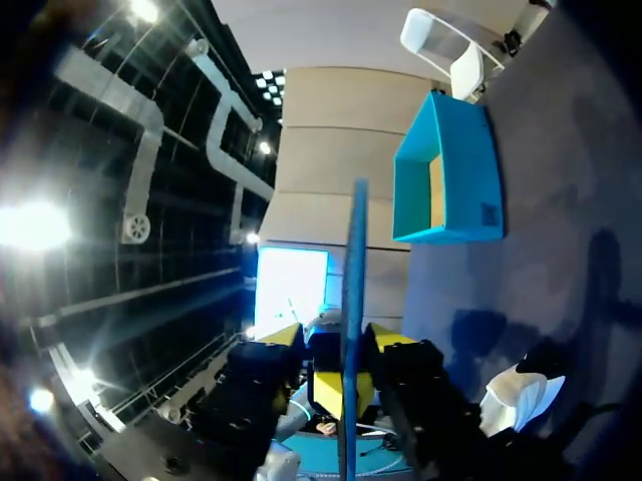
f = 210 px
1. Can you tell me whether the spot at pixel column 399, row 327 or the spot at pixel column 507, row 165 is closer to the camera? Use a full sentence.
Depth-wise, of the spot at pixel column 399, row 327 and the spot at pixel column 507, row 165, the nearer is the spot at pixel column 507, row 165.
2. Can you tell me whether the spot at pixel column 267, row 263 or the spot at pixel column 190, row 357 is closer to the camera? Use a full sentence.
Depth-wise, of the spot at pixel column 267, row 263 and the spot at pixel column 190, row 357, the nearer is the spot at pixel column 267, row 263.
3. Can you tell me whether the spot at pixel column 228, row 219 or the spot at pixel column 265, row 300 is closer to the camera? Use a full sentence.
Depth-wise, of the spot at pixel column 228, row 219 and the spot at pixel column 265, row 300, the nearer is the spot at pixel column 265, row 300.
4. Range to the spot at pixel column 392, row 264? Use a full sentence.
In camera coordinates, the spot at pixel column 392, row 264 has a depth of 6.3 ft.
5. Distance between the spot at pixel column 228, row 219 and the spot at pixel column 507, row 165 please
Use a full sentence.
The 3D distance between the spot at pixel column 228, row 219 and the spot at pixel column 507, row 165 comes to 18.5 ft.
